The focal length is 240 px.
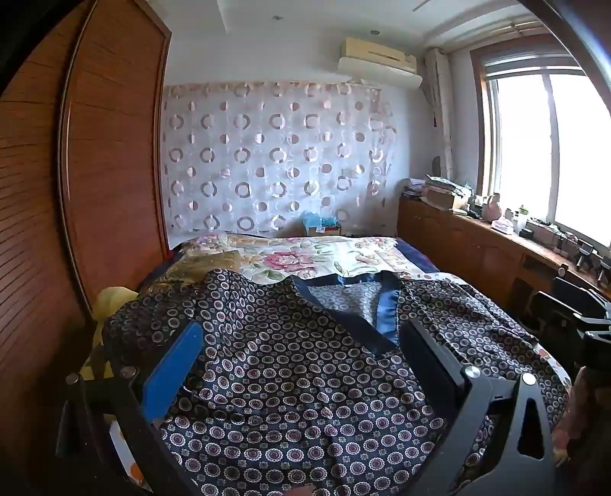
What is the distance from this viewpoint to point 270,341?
331mm

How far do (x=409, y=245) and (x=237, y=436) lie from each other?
1.55m

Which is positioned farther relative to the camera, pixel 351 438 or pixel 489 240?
pixel 489 240

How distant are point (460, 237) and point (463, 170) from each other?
79.2 cm

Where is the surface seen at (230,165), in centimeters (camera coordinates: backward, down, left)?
(-194.8, -81.8, 61.6)

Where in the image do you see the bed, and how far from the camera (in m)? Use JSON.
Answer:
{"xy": [344, 252], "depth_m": 1.352}

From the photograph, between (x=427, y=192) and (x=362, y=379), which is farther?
(x=427, y=192)

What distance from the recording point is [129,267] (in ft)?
2.73

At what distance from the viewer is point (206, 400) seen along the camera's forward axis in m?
0.21

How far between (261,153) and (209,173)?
0.50m

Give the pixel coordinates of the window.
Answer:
[535, 153]

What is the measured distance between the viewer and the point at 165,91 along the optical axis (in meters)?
1.58

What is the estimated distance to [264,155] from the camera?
1.95m

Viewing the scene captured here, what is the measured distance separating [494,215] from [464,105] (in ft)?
3.64

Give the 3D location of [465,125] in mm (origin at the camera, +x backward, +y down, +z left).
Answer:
(-1526, -1222, -1543)

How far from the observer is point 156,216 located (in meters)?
1.10

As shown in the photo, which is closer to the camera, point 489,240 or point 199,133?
point 489,240

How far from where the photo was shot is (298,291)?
1.410 feet

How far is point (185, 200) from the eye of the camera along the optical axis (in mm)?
2009

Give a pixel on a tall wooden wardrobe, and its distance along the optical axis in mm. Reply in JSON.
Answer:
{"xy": [111, 153], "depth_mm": 635}
